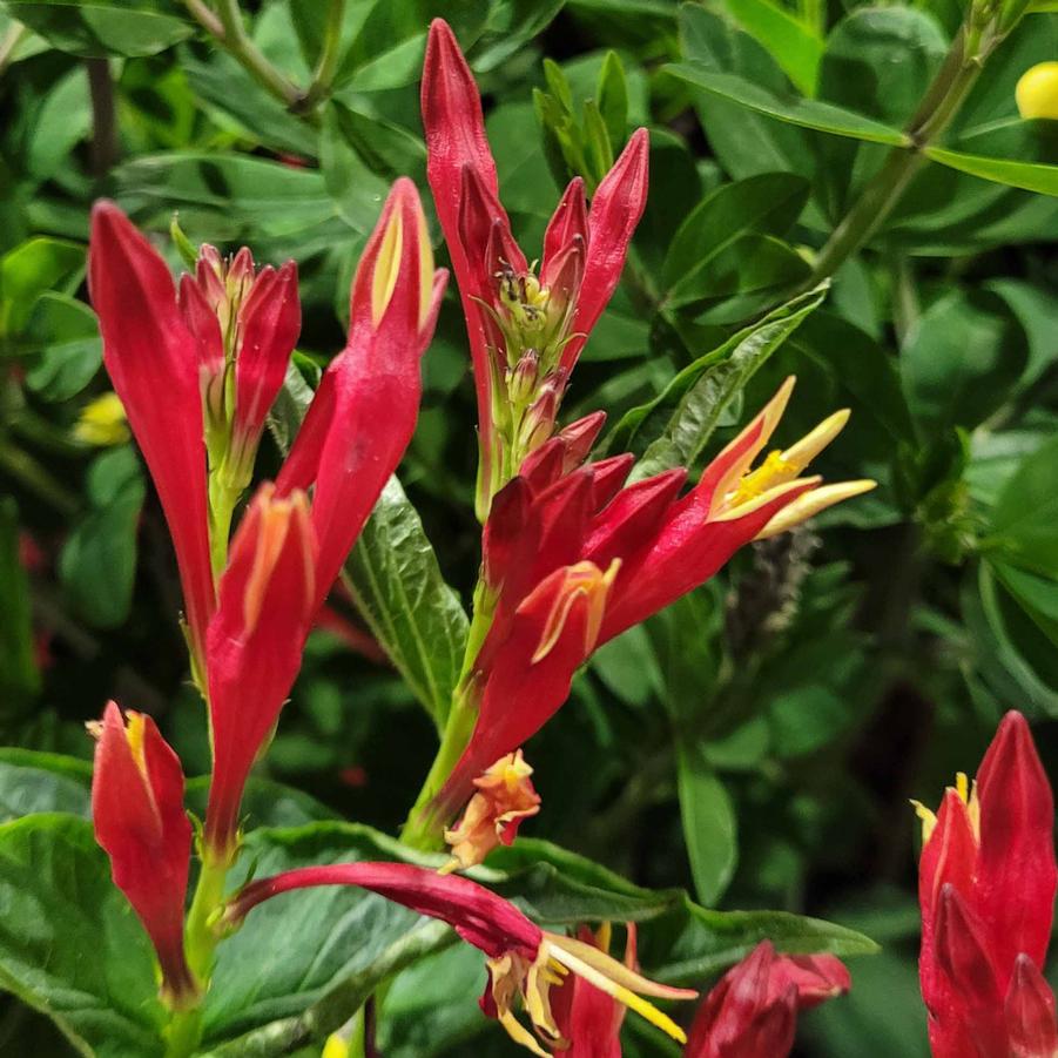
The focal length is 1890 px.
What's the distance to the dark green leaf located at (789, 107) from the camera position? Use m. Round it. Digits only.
0.19
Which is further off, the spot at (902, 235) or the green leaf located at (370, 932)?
spot at (902, 235)
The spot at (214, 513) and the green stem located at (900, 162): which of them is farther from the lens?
green stem located at (900, 162)
